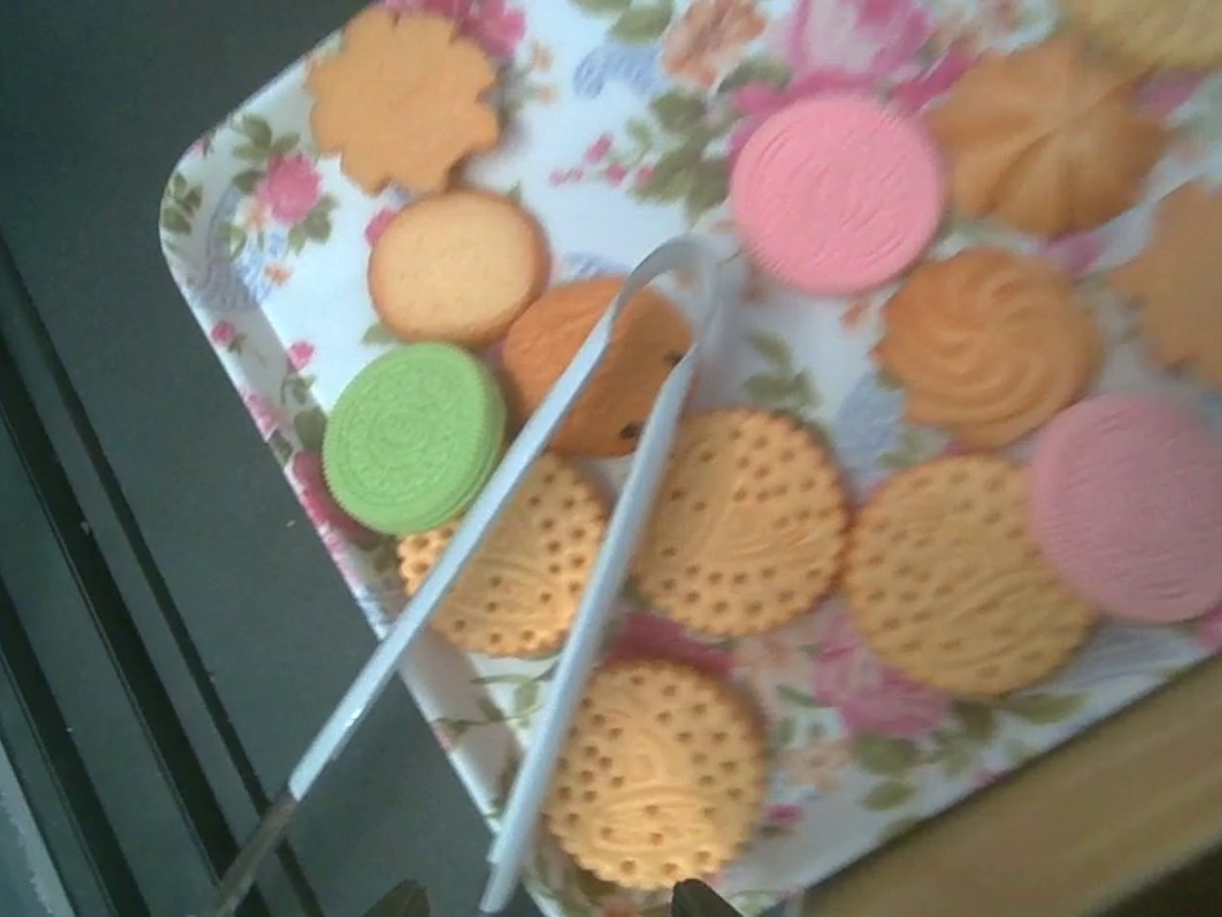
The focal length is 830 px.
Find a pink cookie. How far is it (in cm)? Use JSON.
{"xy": [1137, 501], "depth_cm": 15.6}
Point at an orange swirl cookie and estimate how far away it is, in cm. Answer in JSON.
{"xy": [991, 339], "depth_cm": 16.1}
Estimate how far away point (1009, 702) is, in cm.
16.4
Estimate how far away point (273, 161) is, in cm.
20.9
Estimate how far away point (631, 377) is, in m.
0.182
